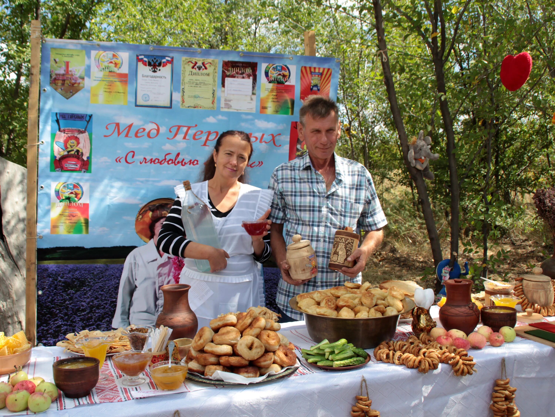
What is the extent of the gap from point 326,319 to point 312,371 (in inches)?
9.1

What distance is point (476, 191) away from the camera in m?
5.14

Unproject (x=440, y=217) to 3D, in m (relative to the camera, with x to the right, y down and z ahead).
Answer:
(3.01, 0.16, 7.93)

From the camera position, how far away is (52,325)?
3.20m

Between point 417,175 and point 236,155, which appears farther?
point 417,175

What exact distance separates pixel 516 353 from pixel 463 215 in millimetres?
4807

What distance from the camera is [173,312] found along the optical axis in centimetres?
176

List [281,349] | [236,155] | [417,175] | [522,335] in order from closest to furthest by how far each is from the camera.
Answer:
[281,349] < [522,335] < [236,155] < [417,175]

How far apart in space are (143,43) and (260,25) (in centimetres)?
546

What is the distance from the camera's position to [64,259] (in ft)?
10.3

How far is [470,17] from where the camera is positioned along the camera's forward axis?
4.64m

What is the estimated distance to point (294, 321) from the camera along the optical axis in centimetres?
254

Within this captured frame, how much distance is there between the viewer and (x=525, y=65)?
11.3 feet

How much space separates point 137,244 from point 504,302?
2524 mm

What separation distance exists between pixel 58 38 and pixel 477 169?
11.0 meters

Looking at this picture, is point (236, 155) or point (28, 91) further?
point (28, 91)

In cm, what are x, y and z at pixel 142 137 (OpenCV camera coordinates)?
(-101, -53, 321)

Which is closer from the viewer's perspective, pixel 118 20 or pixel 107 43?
pixel 107 43

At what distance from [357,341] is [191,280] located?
119 centimetres

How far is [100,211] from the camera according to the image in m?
3.20

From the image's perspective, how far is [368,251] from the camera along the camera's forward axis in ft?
8.17

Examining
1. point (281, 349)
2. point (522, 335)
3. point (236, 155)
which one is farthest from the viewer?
point (236, 155)

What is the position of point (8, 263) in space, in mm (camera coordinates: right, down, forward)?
(-2284, 470, 3656)
